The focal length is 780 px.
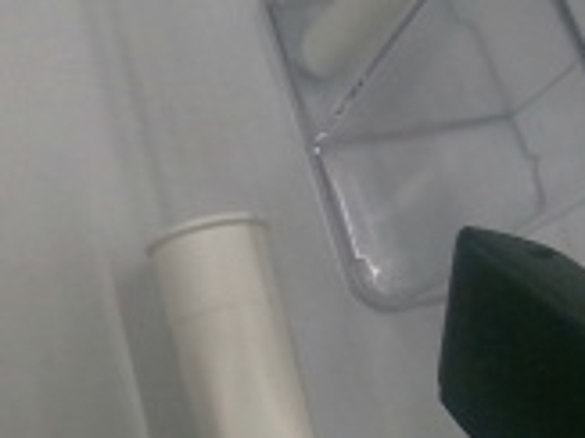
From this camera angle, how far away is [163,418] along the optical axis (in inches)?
6.41

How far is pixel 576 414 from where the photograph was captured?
8.3cm

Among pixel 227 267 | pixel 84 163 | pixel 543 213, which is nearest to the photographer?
pixel 543 213

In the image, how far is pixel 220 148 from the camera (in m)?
0.190

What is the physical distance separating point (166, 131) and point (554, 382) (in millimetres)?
122

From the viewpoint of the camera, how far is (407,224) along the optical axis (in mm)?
165

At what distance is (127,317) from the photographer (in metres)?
0.168

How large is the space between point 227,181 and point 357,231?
3.3 cm

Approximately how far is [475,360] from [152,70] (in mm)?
122

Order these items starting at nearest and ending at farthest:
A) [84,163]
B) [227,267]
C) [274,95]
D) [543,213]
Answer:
[543,213] → [227,267] → [84,163] → [274,95]

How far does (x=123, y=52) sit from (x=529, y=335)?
0.134m

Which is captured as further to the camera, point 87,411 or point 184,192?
point 184,192

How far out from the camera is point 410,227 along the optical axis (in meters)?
0.165

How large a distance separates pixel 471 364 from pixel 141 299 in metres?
0.090

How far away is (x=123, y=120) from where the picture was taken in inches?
7.27

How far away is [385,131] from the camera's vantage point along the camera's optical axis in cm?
16.4

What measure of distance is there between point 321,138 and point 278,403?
7.0 cm

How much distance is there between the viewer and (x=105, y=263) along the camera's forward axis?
0.171 meters

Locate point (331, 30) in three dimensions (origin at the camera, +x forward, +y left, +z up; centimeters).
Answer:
(17.7, -0.8, 4.1)

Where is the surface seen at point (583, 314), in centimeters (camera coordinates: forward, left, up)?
(8.3, -2.7, -0.9)

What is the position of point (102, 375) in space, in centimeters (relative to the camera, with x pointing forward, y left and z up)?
(16.2, 4.0, -3.3)

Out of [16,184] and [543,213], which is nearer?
[543,213]
